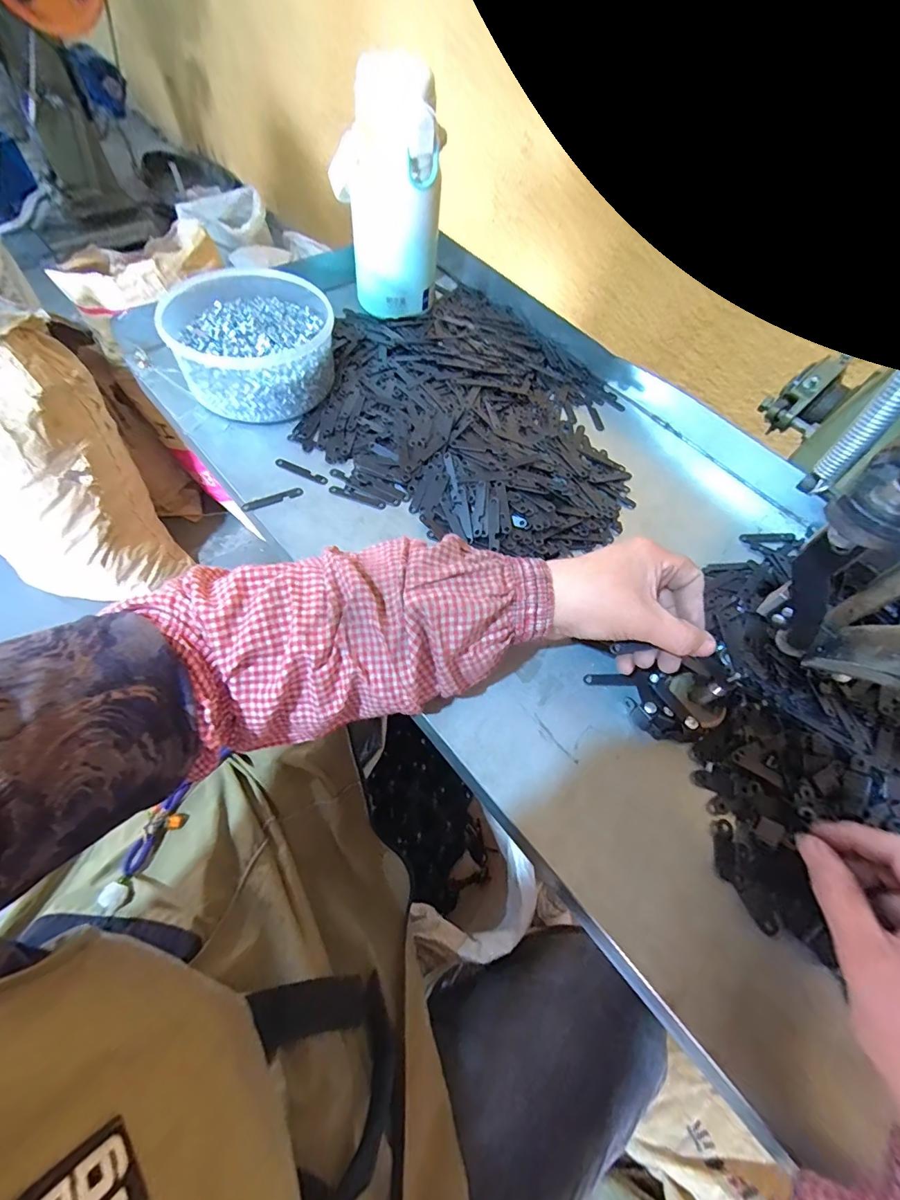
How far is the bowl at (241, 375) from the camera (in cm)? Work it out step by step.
Edge pixels: (154, 326), (334, 326)
True size: about 17.7 cm
Apparent size = 334 - 154 = 180 px
Focal length: about 460 px
Distance = focal length * true size / apparent size = 460 * 17.7 / 180 = 45.2 cm
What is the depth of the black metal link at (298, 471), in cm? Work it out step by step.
Edge pixels: (275, 461), (327, 482)
True size: about 5.2 cm
Apparent size = sqrt((327 - 275)^2 + (482 - 461)^2) = 56 px
Distance = focal length * true size / apparent size = 460 * 5.2 / 56 = 42.7 cm
